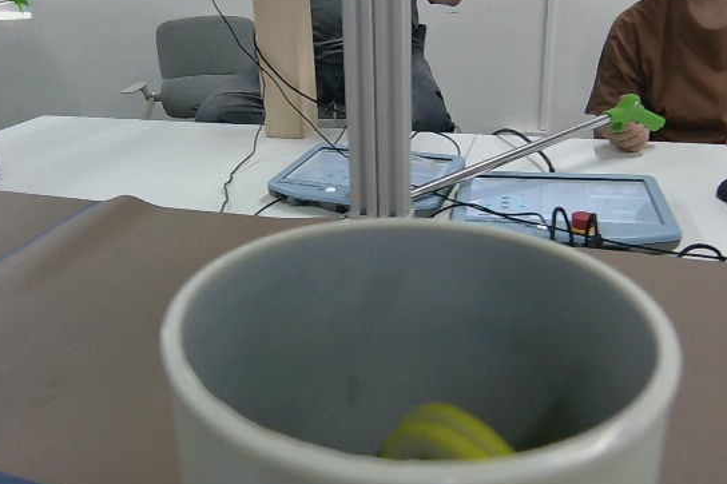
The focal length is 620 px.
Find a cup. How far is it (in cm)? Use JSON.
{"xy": [310, 336], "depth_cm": 14.3}
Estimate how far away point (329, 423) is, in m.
0.148
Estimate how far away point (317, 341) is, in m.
0.144
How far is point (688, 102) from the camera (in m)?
1.378
